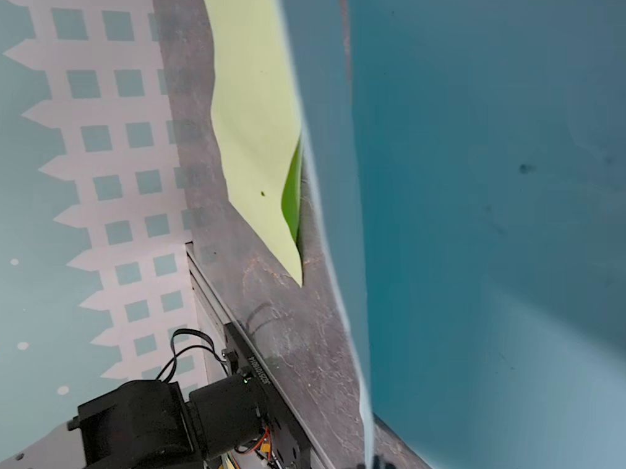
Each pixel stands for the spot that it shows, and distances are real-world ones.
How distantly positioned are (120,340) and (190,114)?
1.234ft

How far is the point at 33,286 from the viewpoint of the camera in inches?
23.26

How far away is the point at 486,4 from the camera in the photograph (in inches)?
4.49

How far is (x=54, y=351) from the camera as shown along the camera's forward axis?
0.626 meters

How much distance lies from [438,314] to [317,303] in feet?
0.375

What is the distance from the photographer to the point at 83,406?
357 mm

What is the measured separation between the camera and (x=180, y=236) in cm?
66.1

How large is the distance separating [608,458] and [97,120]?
615 millimetres

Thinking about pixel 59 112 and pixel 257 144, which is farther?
pixel 59 112

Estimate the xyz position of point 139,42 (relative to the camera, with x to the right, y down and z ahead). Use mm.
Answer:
(-213, -223, 569)

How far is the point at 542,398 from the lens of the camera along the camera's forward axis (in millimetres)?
119

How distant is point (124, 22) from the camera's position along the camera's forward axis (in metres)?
0.556

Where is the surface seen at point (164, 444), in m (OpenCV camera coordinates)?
(-0.113, 0.153, 0.327)

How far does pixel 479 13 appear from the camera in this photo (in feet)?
0.383

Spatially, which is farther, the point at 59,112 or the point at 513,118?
the point at 59,112

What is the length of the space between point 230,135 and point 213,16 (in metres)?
0.078

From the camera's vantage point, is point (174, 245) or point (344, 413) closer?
point (344, 413)
